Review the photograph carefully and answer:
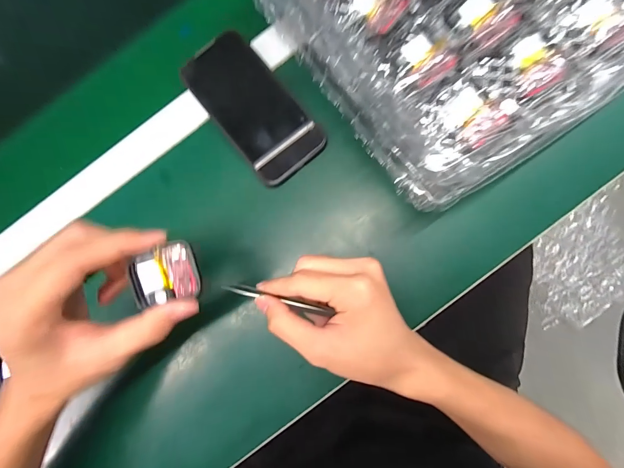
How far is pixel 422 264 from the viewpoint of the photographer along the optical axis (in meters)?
0.305

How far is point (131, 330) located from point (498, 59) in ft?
0.929

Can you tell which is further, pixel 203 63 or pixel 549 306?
pixel 549 306

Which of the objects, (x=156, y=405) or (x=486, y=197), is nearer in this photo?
(x=486, y=197)

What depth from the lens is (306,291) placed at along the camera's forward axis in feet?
0.772

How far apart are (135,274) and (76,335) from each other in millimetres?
47

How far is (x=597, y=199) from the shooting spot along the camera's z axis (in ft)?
2.975

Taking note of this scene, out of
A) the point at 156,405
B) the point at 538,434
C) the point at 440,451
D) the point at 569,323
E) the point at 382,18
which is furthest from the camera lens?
the point at 569,323

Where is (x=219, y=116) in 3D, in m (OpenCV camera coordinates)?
(-0.095, -0.120, 0.323)

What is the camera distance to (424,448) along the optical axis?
17.77 inches

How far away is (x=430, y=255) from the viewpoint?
30.6 centimetres

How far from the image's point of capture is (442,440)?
44.7 cm

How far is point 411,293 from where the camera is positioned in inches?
11.89

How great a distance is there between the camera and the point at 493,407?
280 mm

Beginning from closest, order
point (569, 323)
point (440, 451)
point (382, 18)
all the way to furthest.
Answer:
point (382, 18) → point (440, 451) → point (569, 323)

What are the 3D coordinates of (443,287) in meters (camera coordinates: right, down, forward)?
(0.126, 0.051, 0.304)

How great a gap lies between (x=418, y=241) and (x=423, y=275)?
32 mm

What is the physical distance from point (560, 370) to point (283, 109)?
1058mm

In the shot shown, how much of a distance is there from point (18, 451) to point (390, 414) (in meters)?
0.428

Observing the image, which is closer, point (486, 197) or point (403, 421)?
point (486, 197)

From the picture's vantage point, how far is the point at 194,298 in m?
0.202

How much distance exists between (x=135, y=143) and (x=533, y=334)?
1098 millimetres

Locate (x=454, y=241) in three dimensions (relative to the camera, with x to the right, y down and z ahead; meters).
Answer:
(0.138, 0.007, 0.306)
